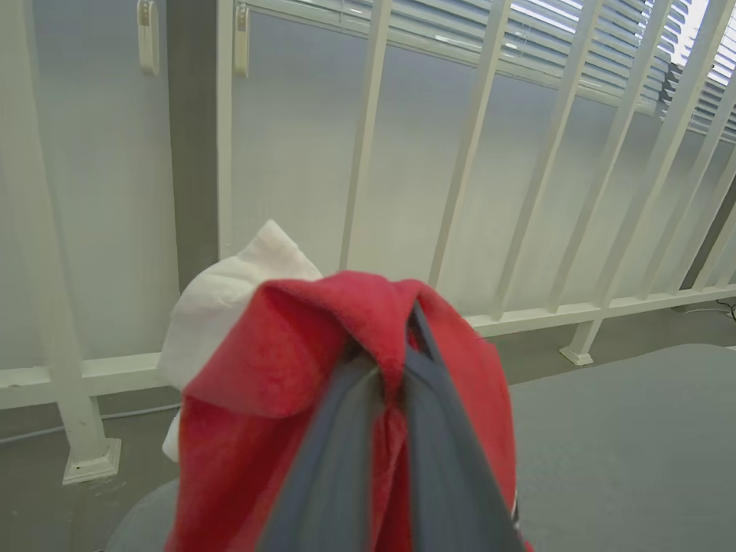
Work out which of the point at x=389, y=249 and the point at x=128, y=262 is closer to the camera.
The point at x=128, y=262
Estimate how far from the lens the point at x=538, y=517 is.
281 mm
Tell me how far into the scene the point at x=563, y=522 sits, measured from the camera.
280 mm
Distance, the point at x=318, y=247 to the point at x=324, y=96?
316 mm
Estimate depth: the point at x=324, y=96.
732 mm
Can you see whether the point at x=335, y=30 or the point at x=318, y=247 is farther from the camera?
The point at x=318, y=247
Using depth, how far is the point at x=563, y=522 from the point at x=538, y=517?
20 mm
